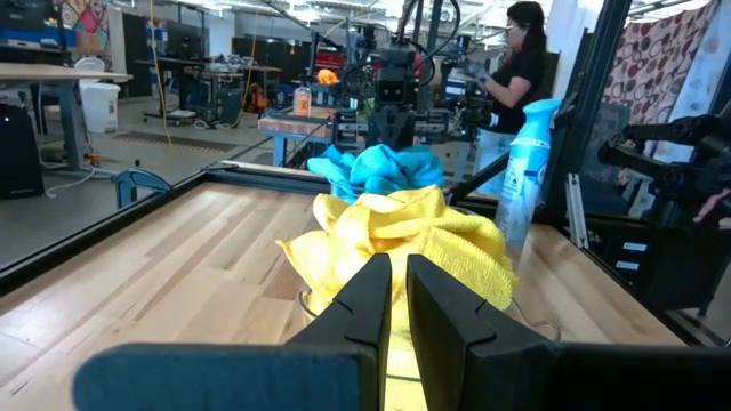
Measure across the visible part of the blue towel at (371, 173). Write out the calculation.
Physical size: about 18.3 cm
Edge pixels: (320, 175), (442, 172)
Apparent size = sqrt((442 - 320)^2 + (175 - 172)^2) = 122 px
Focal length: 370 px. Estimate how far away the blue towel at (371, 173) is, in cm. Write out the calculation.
Depth = focal length * physical size / apparent size = 370 * 18.3 / 122 = 55.5 cm
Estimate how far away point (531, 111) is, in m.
0.577
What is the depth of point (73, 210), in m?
2.647
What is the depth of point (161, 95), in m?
4.501
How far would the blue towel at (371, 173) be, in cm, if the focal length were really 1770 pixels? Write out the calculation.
Depth = focal length * physical size / apparent size = 1770 * 18.3 / 122 = 265.5 cm
